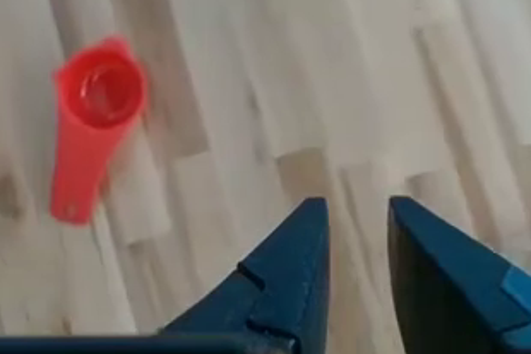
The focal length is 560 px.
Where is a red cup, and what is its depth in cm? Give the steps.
Position in the image: (101, 88)
Opposite edges: (96, 196), (102, 41)
Apparent size = √((102 - 96)² + (196 - 41)²) = 155 px
True size ≈ 11.1 cm
Depth = focal length × true size / apparent size = 560 × 11.1 / 155 = 40.1 cm
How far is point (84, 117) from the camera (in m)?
0.401
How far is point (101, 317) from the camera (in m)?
0.406
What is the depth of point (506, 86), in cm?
45.0
